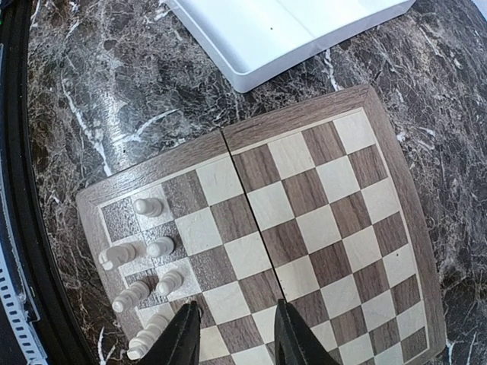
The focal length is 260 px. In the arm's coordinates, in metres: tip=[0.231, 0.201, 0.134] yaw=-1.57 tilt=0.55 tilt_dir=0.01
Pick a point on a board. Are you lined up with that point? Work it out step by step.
Board: at (291, 204)
Going straight down, the gripper lands at: (239, 265)
Error right in the image: about 0.040 m
Error up in the image: about 0.046 m
Image right, in the arm's axes = (cos(yaw), sin(yaw)) = (cos(-1.57), sin(-1.57)) = (0.001, -1.000)
Image up, in the arm's axes = (-sin(yaw), cos(yaw)) = (1.000, 0.001)
Move = error right * image right + error up * image up = 0.040 * (0.001, -1.000) + 0.046 * (1.000, 0.001) = (0.046, -0.040) m
Goal = tip + move = (0.231, 0.201) + (0.046, -0.040) = (0.277, 0.161) m
Distance to move = sqrt(0.046^2 + (-0.040)^2) = 0.061 m
Lined up (within 0.02 m)? 0.061 >= 0.02, so no
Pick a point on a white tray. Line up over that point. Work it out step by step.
White tray: at (254, 39)
Going straight down, the gripper lands at: (239, 265)
Error right in the image: about 0.017 m
Error up in the image: about 0.209 m
Image right, in the arm's axes = (cos(yaw), sin(yaw)) = (cos(-1.57), sin(-1.57)) = (0.001, -1.000)
Image up, in the arm's axes = (-sin(yaw), cos(yaw)) = (1.000, 0.001)
Move = error right * image right + error up * image up = 0.017 * (0.001, -1.000) + 0.209 * (1.000, 0.001) = (0.209, -0.017) m
Goal = tip + move = (0.231, 0.201) + (0.209, -0.017) = (0.440, 0.184) m
Distance to move = sqrt(0.209^2 + (-0.017)^2) = 0.210 m
Lined up already (within 0.02 m)? 0.210 >= 0.02, so no
